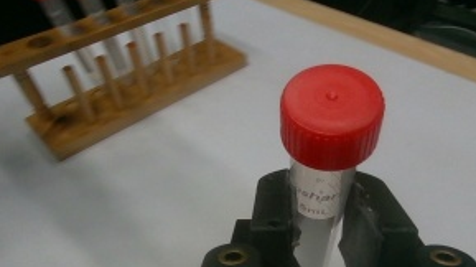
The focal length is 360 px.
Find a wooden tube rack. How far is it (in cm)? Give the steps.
Position in the image: (71, 124)
Edges: (102, 25), (134, 122)
Apparent size = √((134 − 102)² + (122 − 25)²) = 102 px
Physical size ≈ 9.3 cm
Distance = focal length × physical size ÷ apparent size = 360 × 9.3 ÷ 102 = 32.8 cm
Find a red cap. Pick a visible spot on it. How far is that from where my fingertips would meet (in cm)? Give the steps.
Where the fingertips would meet: pixel (311, 203), depth ≈ 11.2 cm
Red cap: pixel (333, 104), depth ≈ 5.7 cm
Forward = object depth − fingertip depth = 5.7 − 11.2 = -5.5 cm
Right of the fingertips ≈ -0.1 cm
Down from the fingertips ≈ -1.9 cm
Total distance = √(forward² + right² + down²) = √((-5.5)² + (-0.1)² + (-1.9)²) = 5.8 cm
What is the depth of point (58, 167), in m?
0.329
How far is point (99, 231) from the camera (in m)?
0.282
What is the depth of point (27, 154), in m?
0.340
